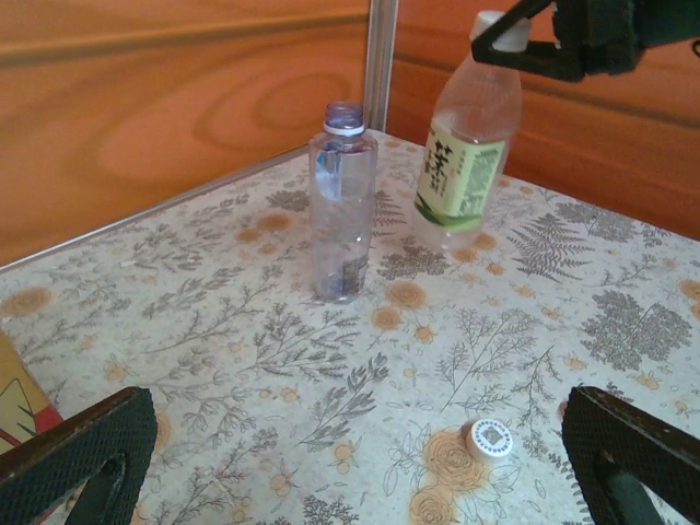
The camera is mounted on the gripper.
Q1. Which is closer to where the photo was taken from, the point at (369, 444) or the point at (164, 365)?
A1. point at (369, 444)

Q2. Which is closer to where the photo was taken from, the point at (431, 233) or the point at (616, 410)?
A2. point at (616, 410)

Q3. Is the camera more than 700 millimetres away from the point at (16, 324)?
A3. no

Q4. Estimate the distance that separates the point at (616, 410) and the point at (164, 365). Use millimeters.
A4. 340

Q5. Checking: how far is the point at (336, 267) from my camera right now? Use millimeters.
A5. 386

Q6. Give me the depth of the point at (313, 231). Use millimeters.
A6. 379

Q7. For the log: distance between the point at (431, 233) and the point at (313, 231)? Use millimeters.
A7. 115

